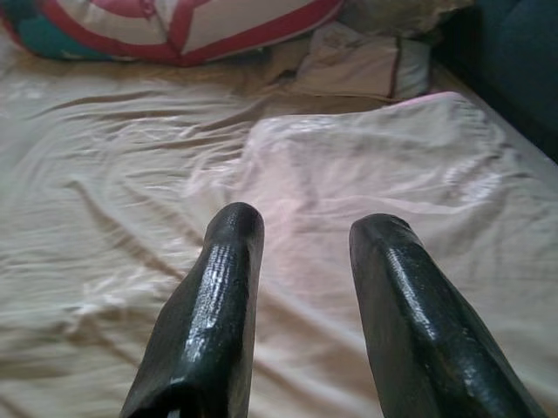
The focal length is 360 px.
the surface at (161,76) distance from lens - 0.83 meters.
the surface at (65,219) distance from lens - 0.52 meters.
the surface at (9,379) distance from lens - 0.36 meters.
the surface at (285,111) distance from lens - 0.73 meters.
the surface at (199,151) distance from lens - 0.64 meters.
